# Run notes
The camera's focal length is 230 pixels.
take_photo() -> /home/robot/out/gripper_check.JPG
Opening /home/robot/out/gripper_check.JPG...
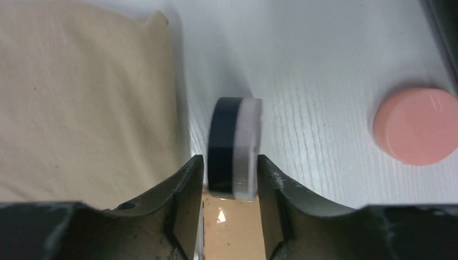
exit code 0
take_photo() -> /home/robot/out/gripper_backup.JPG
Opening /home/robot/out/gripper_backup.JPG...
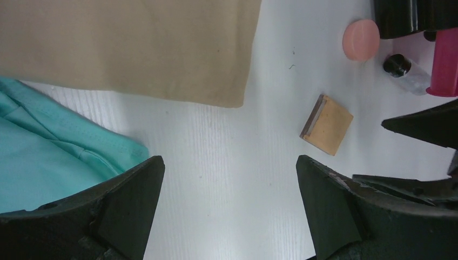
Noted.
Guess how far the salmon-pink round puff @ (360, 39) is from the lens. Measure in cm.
31.6
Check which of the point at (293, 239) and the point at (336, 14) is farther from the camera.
point at (293, 239)
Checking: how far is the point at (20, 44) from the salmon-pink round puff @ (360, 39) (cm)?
37.0
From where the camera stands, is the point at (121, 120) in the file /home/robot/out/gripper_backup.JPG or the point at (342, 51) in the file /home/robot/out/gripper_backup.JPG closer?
point at (121, 120) in the file /home/robot/out/gripper_backup.JPG
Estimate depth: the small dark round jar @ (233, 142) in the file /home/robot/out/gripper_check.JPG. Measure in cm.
12.3
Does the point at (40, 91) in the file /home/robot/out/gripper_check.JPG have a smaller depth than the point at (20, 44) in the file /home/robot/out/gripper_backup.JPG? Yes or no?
yes
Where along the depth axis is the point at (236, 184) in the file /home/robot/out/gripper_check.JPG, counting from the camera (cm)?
12.7
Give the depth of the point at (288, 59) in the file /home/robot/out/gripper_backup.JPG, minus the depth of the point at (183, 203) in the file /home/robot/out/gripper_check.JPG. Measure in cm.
21.1
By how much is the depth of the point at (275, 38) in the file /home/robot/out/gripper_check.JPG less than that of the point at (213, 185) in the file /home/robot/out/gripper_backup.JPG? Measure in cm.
12.5
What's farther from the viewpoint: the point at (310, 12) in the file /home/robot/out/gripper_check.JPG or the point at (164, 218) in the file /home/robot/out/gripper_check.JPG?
point at (310, 12) in the file /home/robot/out/gripper_check.JPG
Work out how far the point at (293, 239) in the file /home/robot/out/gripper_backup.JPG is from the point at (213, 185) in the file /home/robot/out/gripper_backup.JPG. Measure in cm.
17.1
